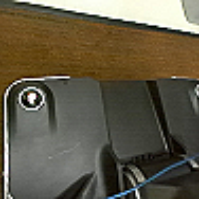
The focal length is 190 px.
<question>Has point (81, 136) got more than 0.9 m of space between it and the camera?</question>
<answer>no</answer>
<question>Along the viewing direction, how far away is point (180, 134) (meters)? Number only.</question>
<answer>0.561</answer>
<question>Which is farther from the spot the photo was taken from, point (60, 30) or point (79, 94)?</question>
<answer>point (60, 30)</answer>
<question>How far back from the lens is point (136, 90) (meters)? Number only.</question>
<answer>0.627</answer>
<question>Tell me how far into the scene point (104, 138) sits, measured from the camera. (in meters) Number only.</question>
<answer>0.490</answer>
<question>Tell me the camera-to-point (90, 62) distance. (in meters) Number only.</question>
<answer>0.701</answer>
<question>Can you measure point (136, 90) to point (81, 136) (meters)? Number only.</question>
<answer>0.253</answer>
